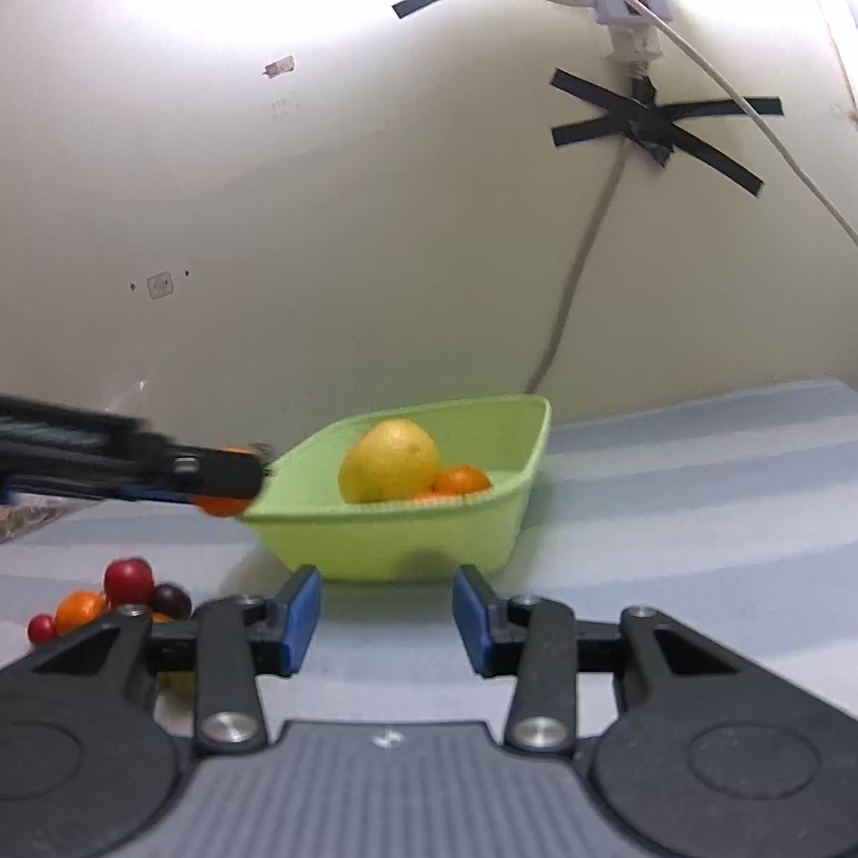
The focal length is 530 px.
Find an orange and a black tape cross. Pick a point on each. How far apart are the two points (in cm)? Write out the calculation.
Orange: at (464, 479), depth ~ 30.6 cm
Black tape cross: at (641, 119), depth ~ 33.5 cm
Gap in the image plane ~ 33.8 cm
Depth gap = 33.5 - 30.6 = 2.9 cm
Distance = sqrt(gap in the image plane**2 + depth gap**2) = sqrt(33.8**2 + 2.9**2) = 33.9 cm
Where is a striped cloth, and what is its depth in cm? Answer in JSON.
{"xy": [789, 521], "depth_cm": 21.6}
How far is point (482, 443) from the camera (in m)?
0.381
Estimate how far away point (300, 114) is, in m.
0.407
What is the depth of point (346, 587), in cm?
28.3
